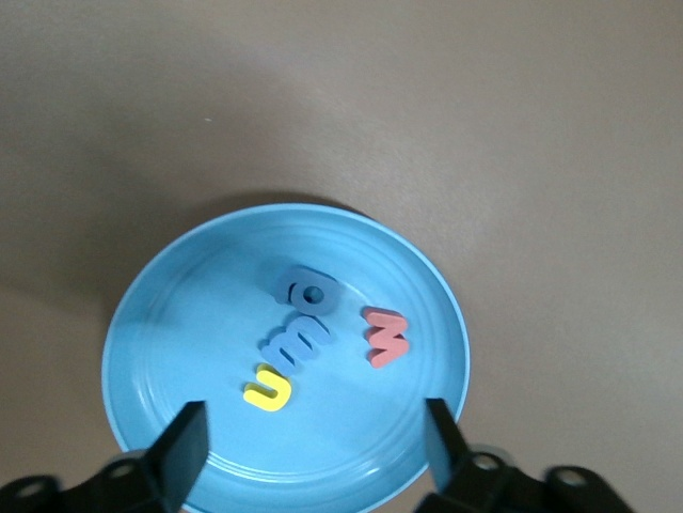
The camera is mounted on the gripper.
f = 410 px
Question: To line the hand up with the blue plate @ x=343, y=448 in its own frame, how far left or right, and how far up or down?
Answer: Right by 0.4in / down by 2.7in.

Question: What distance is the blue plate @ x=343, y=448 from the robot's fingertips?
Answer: ~4.3in.

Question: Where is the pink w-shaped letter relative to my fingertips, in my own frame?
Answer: Right by 1.5in / up by 0.5in / forward by 3.0in.

